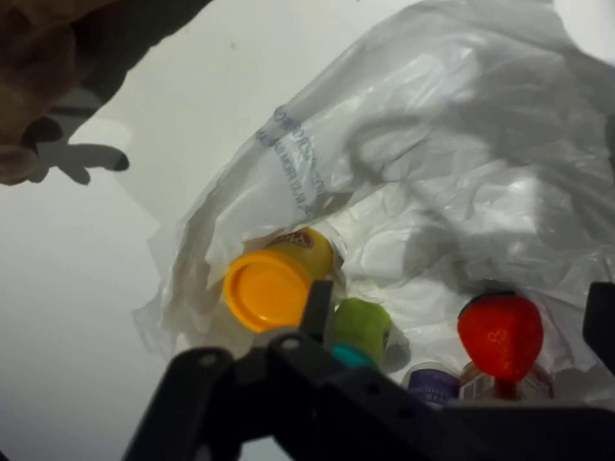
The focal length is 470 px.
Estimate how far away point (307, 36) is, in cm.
24.0
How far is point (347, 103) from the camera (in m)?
0.200
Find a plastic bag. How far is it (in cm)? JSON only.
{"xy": [497, 168], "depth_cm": 23.2}
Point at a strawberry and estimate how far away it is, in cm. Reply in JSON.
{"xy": [500, 330], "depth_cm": 24.0}
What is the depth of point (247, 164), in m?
0.216
